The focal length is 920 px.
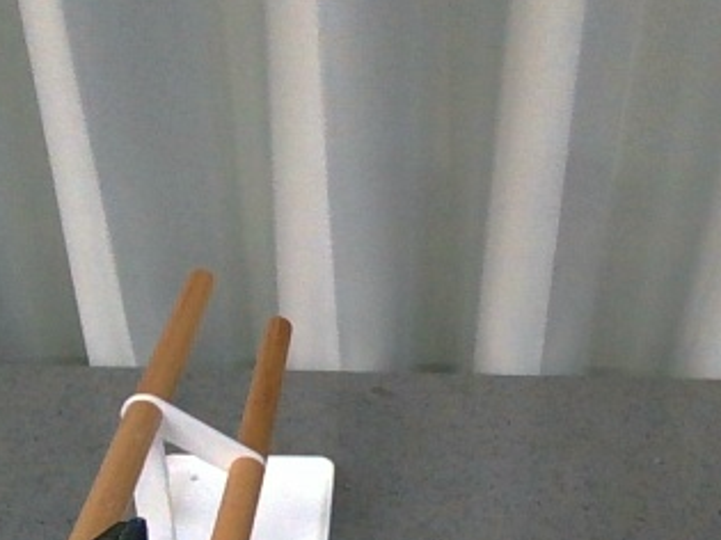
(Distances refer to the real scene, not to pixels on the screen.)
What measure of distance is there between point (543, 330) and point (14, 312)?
40.2 centimetres

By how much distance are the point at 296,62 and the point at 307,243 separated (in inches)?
4.88

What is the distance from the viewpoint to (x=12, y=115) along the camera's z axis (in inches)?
25.13

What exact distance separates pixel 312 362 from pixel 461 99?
0.221 metres

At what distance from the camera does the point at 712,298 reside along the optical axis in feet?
2.148

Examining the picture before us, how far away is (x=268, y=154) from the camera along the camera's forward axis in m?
0.640

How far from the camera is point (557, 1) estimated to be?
0.550 meters

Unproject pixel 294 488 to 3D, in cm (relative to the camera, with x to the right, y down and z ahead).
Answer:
(-4.0, 13.3, 55.1)

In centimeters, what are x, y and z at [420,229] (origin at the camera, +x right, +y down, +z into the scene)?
(4.3, -2.7, 65.7)

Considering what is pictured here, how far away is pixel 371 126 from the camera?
60.2cm

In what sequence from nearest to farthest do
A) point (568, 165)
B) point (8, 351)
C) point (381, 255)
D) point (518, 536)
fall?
point (518, 536) < point (568, 165) < point (381, 255) < point (8, 351)

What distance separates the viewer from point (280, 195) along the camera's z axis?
63.9 cm

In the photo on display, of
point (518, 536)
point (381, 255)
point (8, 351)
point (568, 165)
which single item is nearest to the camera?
point (518, 536)

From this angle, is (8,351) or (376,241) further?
(8,351)

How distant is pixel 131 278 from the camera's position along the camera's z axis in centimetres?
65.1

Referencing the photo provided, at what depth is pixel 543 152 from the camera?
0.594m

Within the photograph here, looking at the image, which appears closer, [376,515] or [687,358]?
[376,515]

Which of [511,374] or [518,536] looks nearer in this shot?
[518,536]

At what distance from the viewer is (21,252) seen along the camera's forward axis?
0.697 m

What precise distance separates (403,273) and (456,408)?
10.5 cm

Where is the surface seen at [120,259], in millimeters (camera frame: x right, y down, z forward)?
(-162, -5, 638)

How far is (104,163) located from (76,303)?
0.128m

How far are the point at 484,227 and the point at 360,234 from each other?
89 mm
